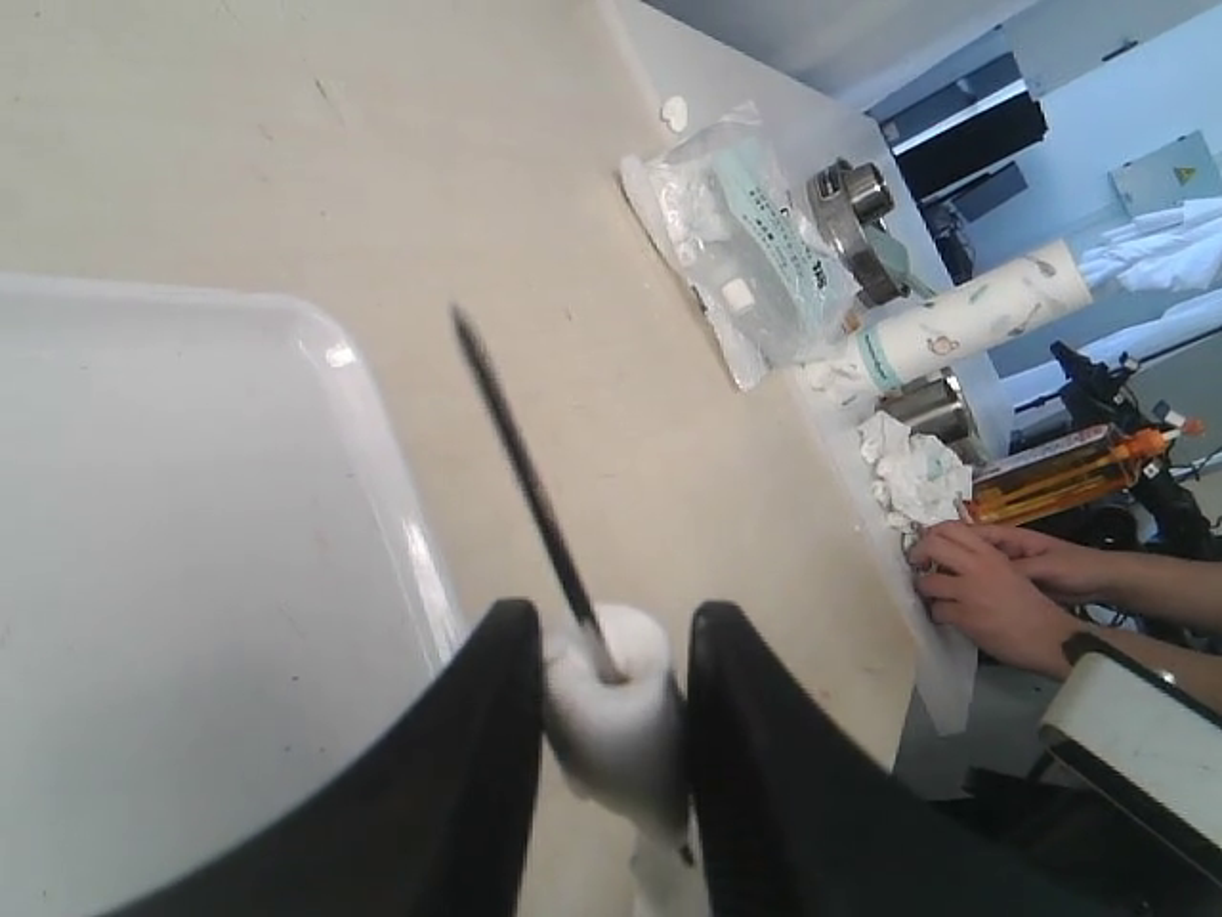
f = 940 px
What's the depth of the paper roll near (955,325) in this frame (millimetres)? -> Around 861mm.
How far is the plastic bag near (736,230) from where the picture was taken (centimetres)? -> Around 78.5cm.
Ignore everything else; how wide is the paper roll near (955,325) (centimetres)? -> Best guess: 6.2cm.
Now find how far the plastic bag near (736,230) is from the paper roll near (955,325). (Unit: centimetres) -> Straight line: 23.5cm.
